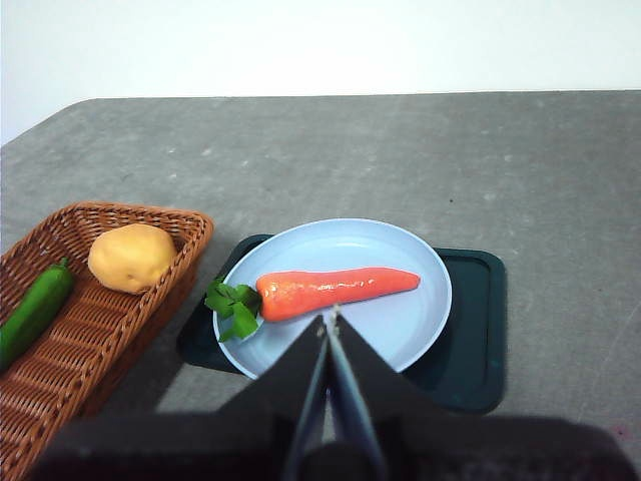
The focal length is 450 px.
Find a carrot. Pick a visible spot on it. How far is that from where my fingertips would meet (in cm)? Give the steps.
Where the fingertips would meet: pixel (332, 347), depth ≈ 12.3 cm
Carrot: pixel (336, 290), depth ≈ 37.7 cm
Forward = object depth - fingertip depth = 37.7 - 12.3 = 25.4 cm
Right of the fingertips ≈ 0.5 cm
Down from the fingertips ≈ 1.3 cm
Distance = sqrt(forward^2 + right^2 + down^2) = sqrt(25.4^2 + 0.5^2 + 1.3^2) = 25.4 cm
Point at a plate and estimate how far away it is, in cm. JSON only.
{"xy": [401, 322], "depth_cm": 36.9}
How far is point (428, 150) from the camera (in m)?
0.589
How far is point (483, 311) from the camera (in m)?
0.373
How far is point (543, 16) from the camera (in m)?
0.609
